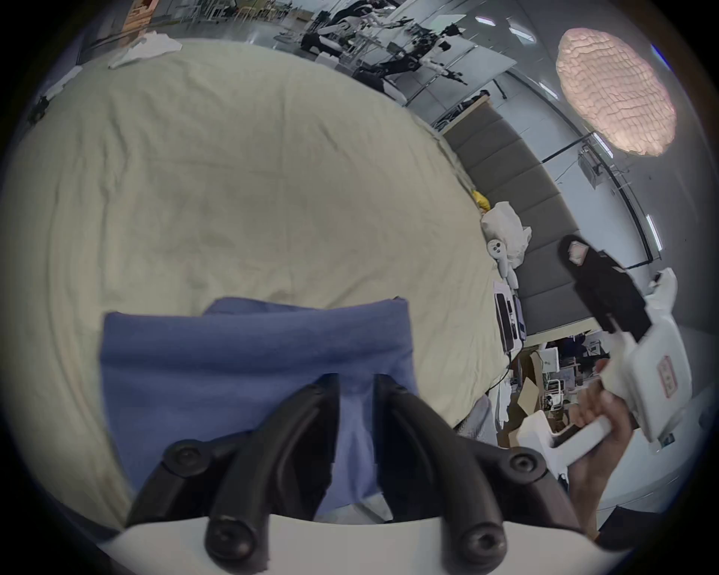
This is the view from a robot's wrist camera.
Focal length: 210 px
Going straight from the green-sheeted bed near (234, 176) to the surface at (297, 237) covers 10.1 cm.
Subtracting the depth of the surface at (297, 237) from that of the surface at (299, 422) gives -13.9 cm.
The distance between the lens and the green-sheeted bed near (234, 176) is 18.0 cm.
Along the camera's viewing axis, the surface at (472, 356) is 32.7 cm out.
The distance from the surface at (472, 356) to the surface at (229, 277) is 37.3 cm.
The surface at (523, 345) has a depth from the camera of 56.6 cm.
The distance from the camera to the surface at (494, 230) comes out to 60.1 cm.
